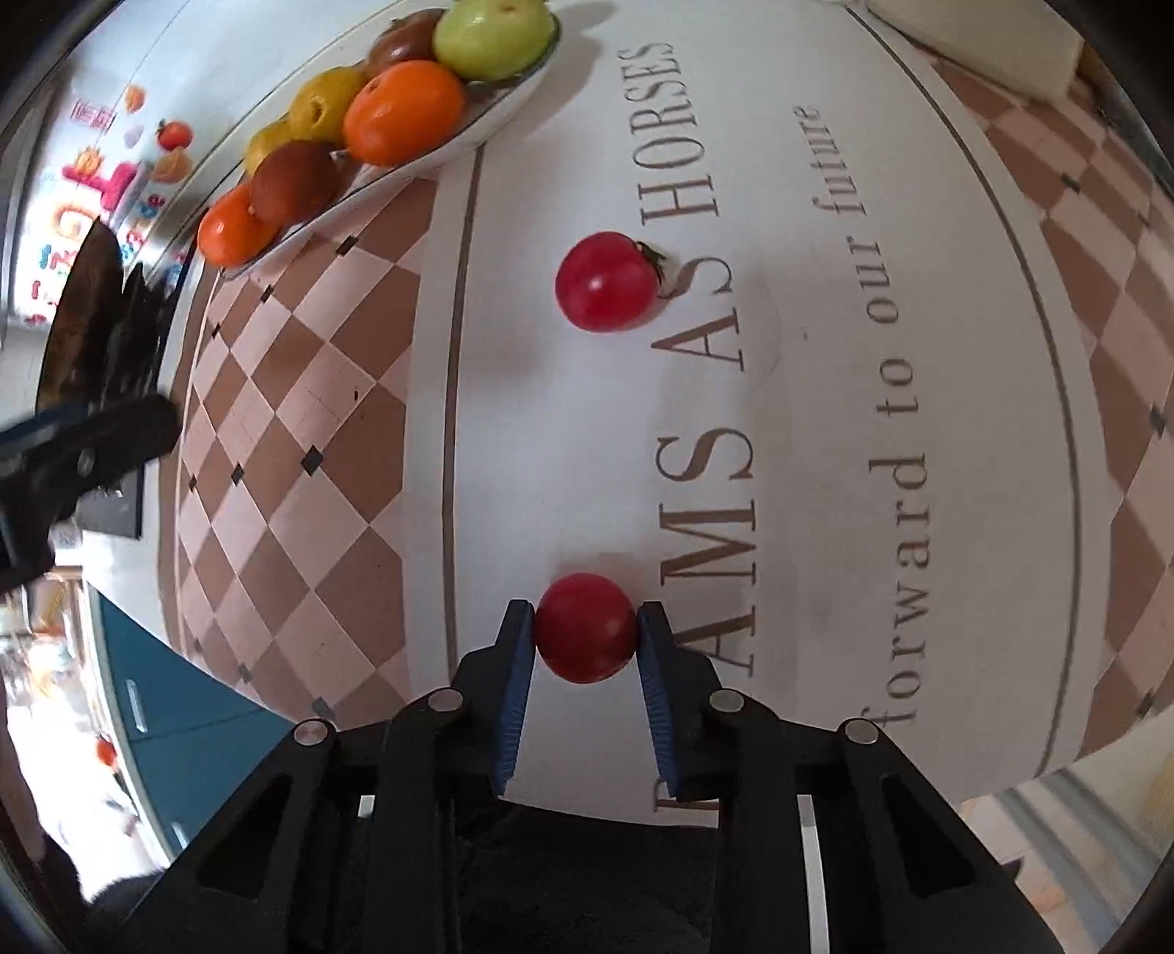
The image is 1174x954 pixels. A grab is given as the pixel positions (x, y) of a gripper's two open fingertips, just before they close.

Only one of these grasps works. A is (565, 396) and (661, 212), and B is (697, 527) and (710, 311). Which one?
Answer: A

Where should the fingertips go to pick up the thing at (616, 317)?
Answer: [[543, 338], [700, 256]]

